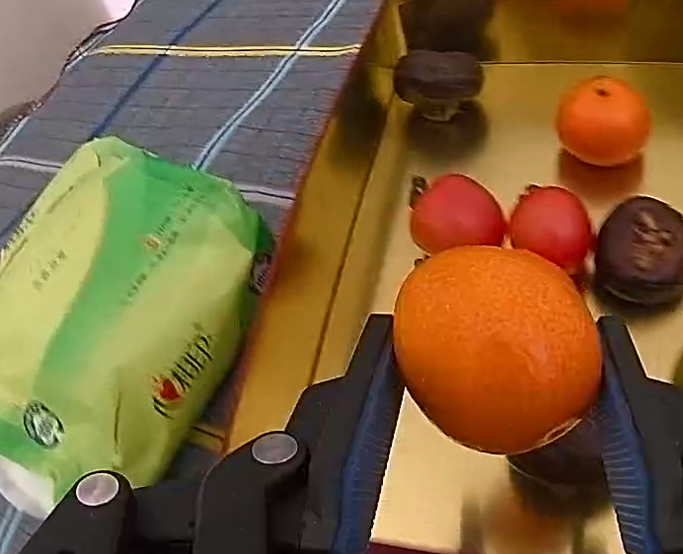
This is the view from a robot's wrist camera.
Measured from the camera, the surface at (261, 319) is 17.7 centimetres away.
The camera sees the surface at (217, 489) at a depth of 8.0 centimetres.
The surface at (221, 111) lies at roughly 32.4 centimetres from the camera.
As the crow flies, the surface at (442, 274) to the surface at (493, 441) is 3.1 centimetres.
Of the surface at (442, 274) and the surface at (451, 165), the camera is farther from the surface at (451, 165).
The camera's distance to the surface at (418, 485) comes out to 18.5 centimetres.
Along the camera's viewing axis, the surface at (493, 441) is 9.9 centimetres out.
